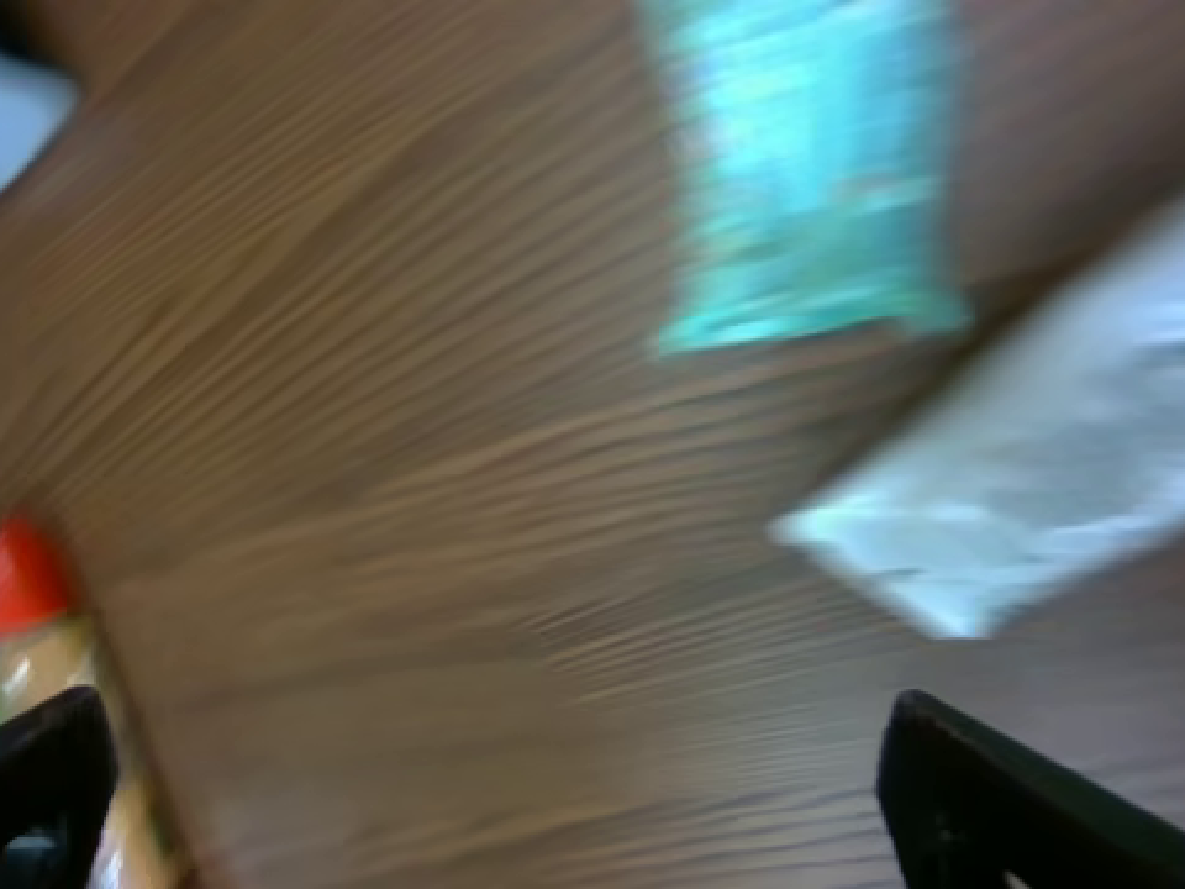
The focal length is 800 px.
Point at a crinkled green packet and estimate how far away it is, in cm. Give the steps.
Position in the image: (810, 77)
Edges: (684, 174), (943, 163)
Size in the image = √((943 - 684)² + (174 - 163)²) = 259 px
Physical size ≈ 7.6 cm
Depth = focal length × physical size / size in the image = 800 × 7.6 / 259 = 23.5 cm
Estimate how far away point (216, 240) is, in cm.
36.1
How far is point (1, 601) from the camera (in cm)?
44.1
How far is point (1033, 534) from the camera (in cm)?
22.7
